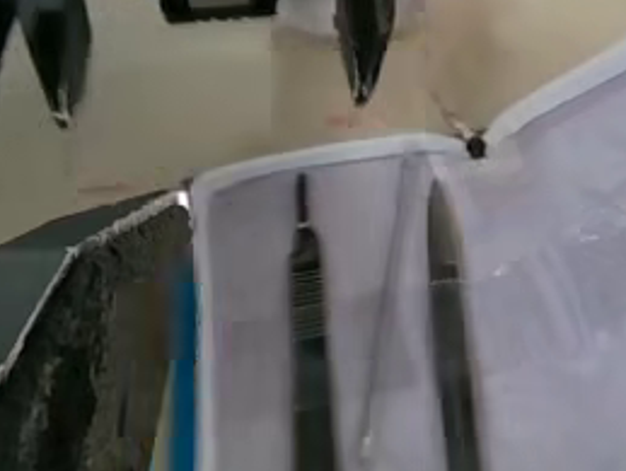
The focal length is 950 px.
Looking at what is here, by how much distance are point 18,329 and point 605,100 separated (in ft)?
0.81

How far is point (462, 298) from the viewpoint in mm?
236

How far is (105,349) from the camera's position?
0.08 meters

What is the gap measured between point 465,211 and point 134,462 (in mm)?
186

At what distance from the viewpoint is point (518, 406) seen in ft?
0.69

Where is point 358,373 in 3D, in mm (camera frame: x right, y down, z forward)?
(11, 32, 223)

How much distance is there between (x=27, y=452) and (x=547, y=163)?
0.22 meters

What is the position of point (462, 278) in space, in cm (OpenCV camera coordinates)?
(3.9, 1.1, 24.0)

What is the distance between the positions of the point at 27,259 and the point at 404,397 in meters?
0.15

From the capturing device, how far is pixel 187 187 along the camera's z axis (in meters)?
0.28

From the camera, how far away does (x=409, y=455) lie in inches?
8.05

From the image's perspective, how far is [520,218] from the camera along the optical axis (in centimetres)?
25.4

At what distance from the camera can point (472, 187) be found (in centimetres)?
26.5

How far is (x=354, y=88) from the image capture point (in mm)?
258

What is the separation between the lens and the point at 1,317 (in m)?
0.07

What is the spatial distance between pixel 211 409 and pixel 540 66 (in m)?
0.16

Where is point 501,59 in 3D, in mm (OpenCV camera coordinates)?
(66, -61, 320)
